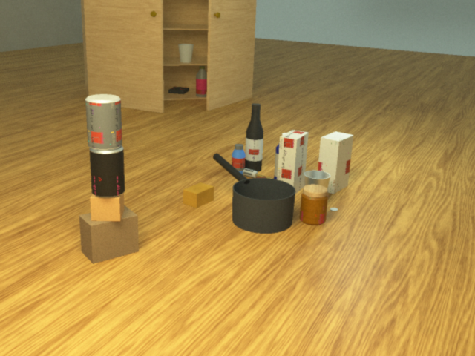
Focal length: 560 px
(1) For this image, determine the depth of the box at pixel 292,158.
[A] 7.40 metres
[B] 1.67 metres
[C] 15.56 metres
[D] 3.51 metres
Solution: B
(2) How much distance separates the camera from the pot at pixel 260,210?
[A] 2.11 metres
[B] 1.43 metres
Solution: B
(3) From the camera's point of view, how much farther is the point at 305,176 than the can at pixel 104,122?
[A] 0.77 metres
[B] 0.43 metres
[C] 1.38 metres
[D] 2.50 metres
Solution: B
(4) Compared with the point at 322,205, is the point at 325,147 farther from the camera?
[A] Yes
[B] No
Solution: A
(5) depth check: the point at 274,190 beyond the point at 24,248?
[A] No
[B] Yes
Solution: B
